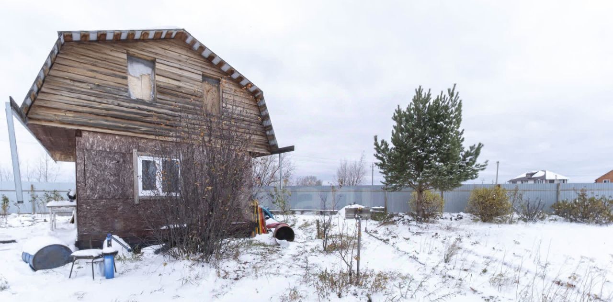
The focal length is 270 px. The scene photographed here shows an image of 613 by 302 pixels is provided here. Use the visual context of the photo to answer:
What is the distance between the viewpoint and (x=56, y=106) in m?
5.24

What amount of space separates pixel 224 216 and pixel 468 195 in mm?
13950

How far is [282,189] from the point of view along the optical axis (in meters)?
14.0

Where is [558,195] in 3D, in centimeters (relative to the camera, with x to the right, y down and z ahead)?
(1238, 216, 1323)

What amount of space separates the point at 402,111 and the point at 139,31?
356 inches

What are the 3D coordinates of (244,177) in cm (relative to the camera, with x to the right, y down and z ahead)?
(-125, 53, 546)

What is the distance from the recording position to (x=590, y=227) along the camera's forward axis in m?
9.52

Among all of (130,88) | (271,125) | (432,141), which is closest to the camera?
(130,88)

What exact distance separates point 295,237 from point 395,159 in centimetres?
499

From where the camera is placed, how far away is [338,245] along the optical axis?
6.30m

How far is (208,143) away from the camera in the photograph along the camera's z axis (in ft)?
16.3

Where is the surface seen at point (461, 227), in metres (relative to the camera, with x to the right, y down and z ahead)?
(5.65, 2.79, 9.83)

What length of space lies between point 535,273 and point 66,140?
1113 cm

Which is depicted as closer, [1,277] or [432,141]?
[1,277]

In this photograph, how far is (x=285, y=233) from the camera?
24.5 feet

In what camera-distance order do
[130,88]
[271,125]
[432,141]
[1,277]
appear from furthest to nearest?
[432,141] > [271,125] > [130,88] > [1,277]

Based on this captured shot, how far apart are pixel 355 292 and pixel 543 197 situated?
47.7 ft

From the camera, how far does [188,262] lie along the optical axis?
466cm

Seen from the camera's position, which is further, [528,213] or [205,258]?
[528,213]

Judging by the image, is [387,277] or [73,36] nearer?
[387,277]

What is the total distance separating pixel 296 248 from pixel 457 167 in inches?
260

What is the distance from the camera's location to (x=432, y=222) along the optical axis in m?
11.0

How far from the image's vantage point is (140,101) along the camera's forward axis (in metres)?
6.29
